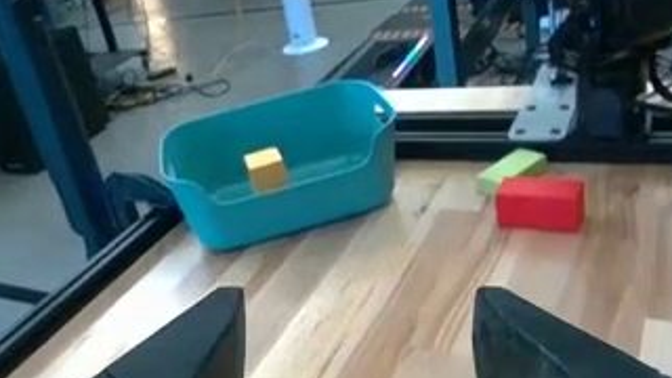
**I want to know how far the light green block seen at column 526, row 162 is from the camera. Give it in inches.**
In this image, the depth of the light green block seen at column 526, row 162 is roughly 22.9 inches.

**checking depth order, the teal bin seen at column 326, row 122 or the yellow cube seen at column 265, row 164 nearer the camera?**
Of the two, the teal bin seen at column 326, row 122 and the yellow cube seen at column 265, row 164, the one nearest the camera is the yellow cube.

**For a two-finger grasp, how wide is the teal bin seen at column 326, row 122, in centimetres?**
The physical width of the teal bin seen at column 326, row 122 comes out to 18.7 centimetres.

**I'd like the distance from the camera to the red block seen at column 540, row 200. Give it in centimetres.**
Relative to the camera, the red block seen at column 540, row 200 sits at a depth of 50.7 centimetres.

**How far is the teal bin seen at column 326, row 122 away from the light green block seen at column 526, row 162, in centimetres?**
The actual distance between the teal bin seen at column 326, row 122 and the light green block seen at column 526, row 162 is close to 19.8 centimetres.

